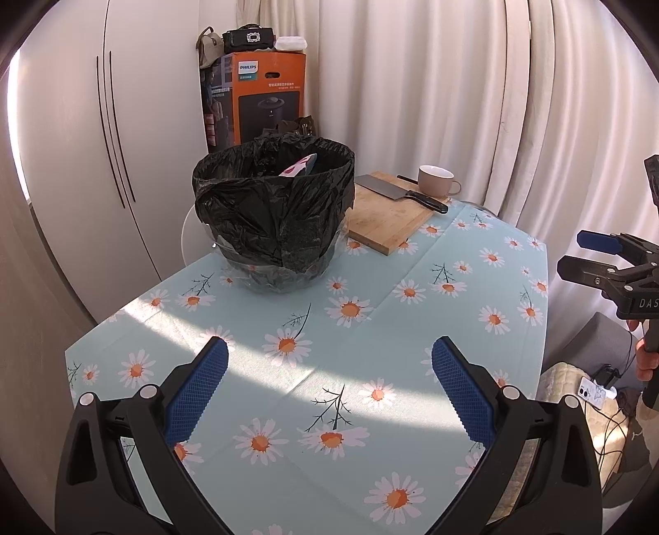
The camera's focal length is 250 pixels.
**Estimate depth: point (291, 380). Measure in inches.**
10.9 inches

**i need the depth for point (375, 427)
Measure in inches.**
9.2 inches

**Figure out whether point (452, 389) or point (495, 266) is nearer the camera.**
point (452, 389)

